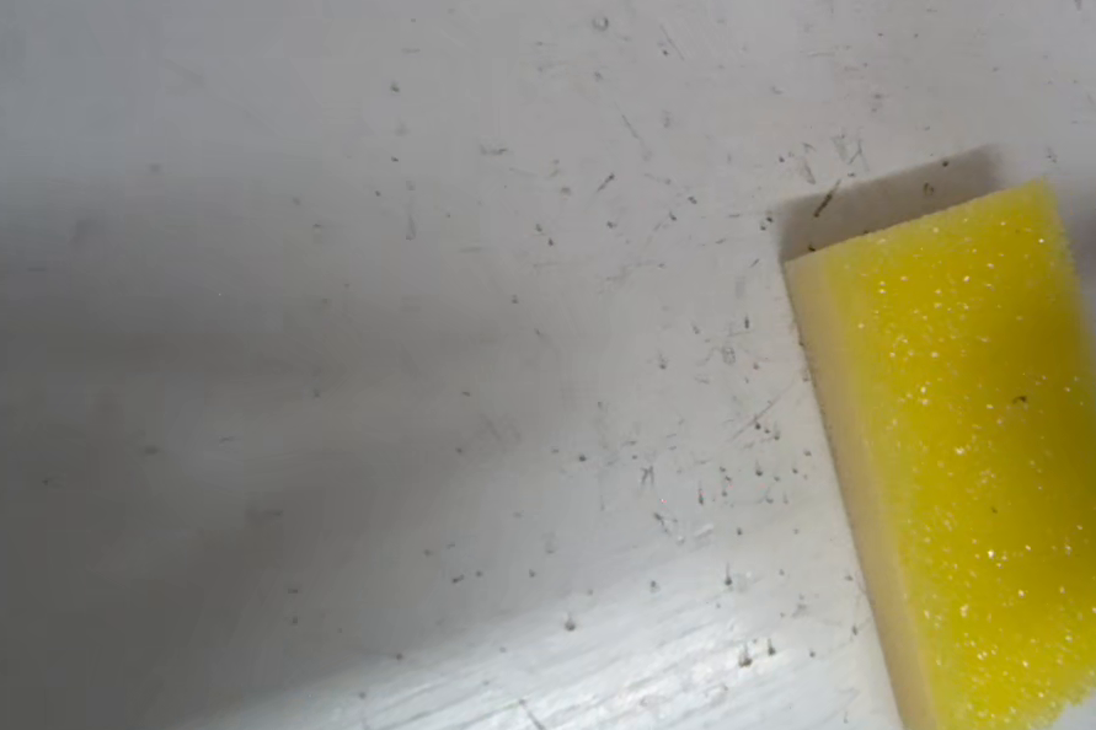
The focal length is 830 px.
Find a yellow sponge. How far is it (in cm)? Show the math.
Pixel: (942, 326)
Edge pixels: (915, 220), (1046, 723)
Size in the image = sqrt((1046 - 915)^2 + (723 - 220)^2) = 520 px
Physical size ≈ 11.4 cm
Depth = focal length * physical size / size in the image = 830 * 11.4 / 520 = 18.2 cm
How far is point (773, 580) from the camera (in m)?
0.193
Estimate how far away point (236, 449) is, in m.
0.151
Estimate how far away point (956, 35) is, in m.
0.226
